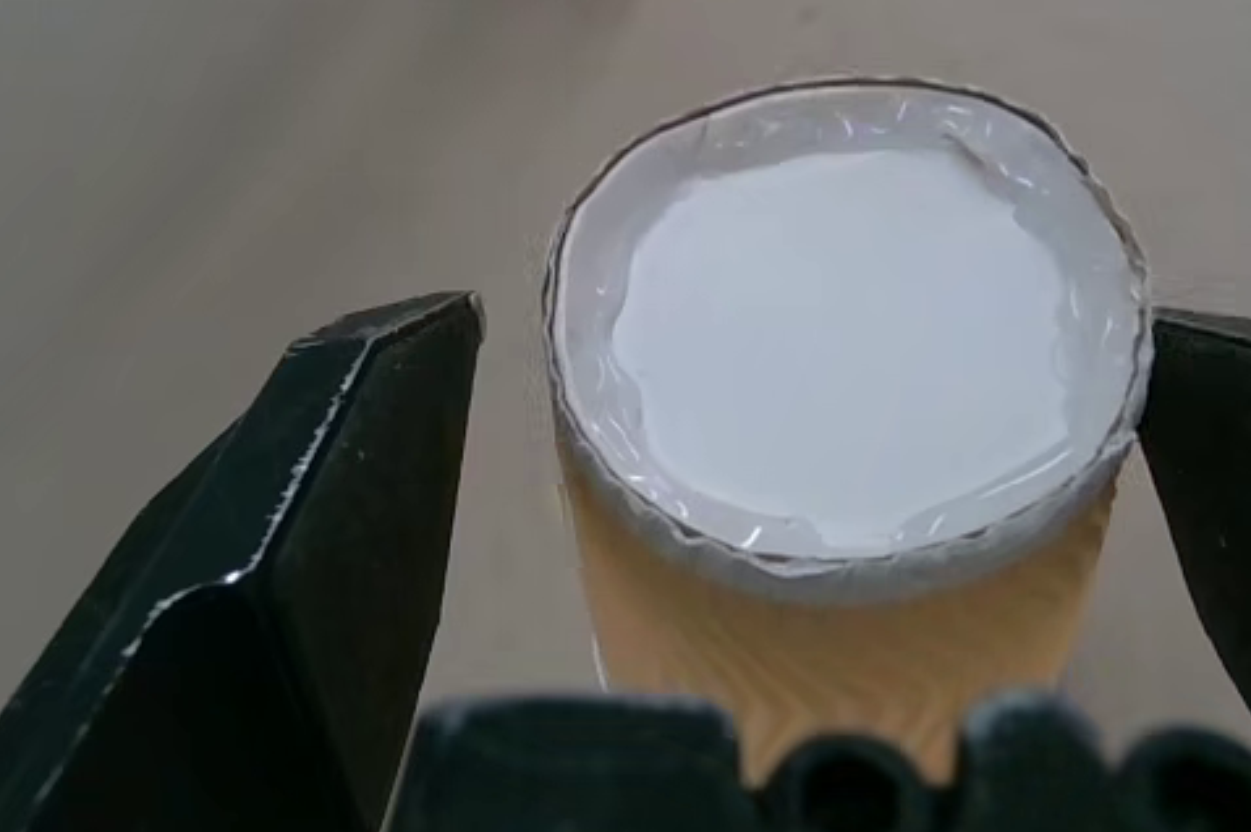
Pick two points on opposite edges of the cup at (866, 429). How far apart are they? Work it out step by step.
True size ≈ 4.6 cm
Edge pixels: (558, 429), (1134, 429)
Size in pixels = 1134 - 558 = 576 px
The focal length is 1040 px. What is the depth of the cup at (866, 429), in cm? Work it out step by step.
Depth = focal length * true size / size in pixels = 1040 * 4.6 / 576 = 8.3 cm
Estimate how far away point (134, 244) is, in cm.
20.2
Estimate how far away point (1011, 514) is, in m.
0.077
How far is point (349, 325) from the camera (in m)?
0.086
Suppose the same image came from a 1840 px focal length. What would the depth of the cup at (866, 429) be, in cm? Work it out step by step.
Depth = focal length * true size / size in pixels = 1840 * 4.6 / 576 = 14.7 cm
